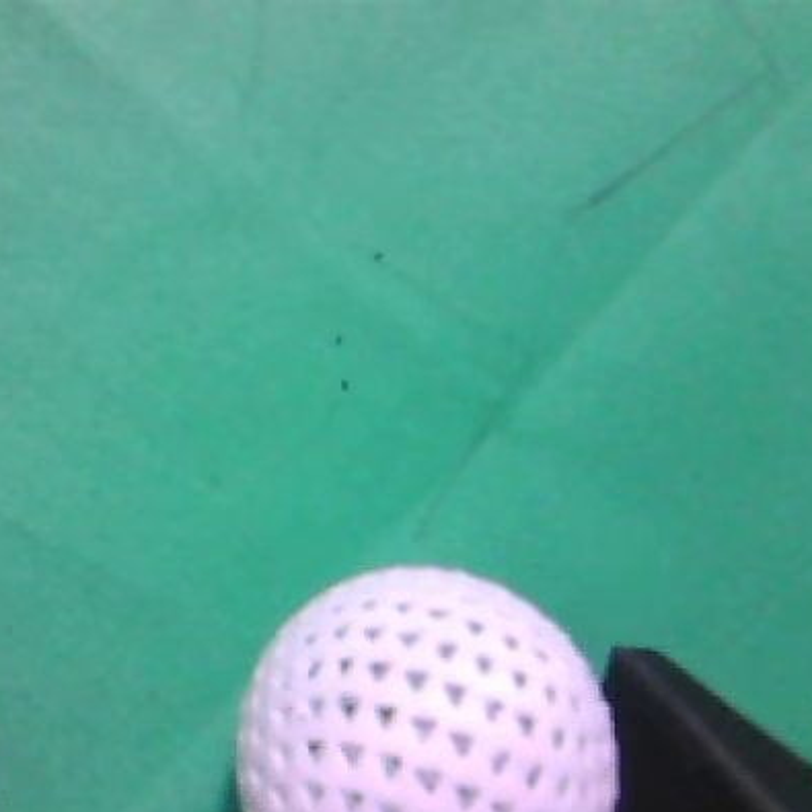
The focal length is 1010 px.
Are the gripper fingertips closer than 5 cm to the ball? True or false?

true

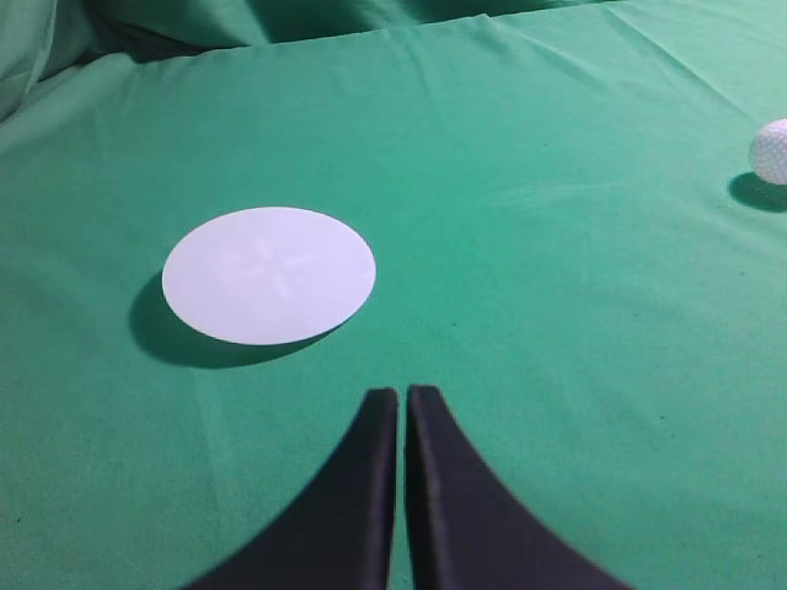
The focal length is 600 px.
Are the gripper fingertips closer than 34 cm to the small white round plate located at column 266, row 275? True or false?

true

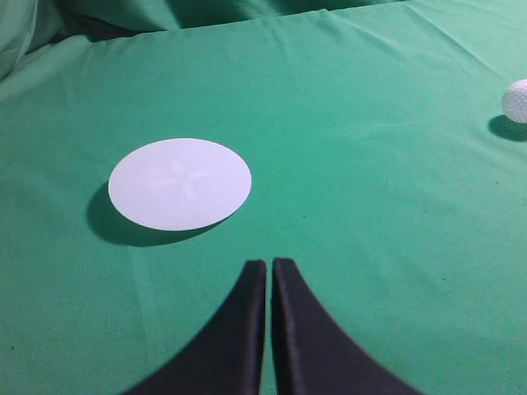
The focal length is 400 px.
Are the gripper fingertips closer than 40 cm to the small white round plate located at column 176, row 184? True or false?

true

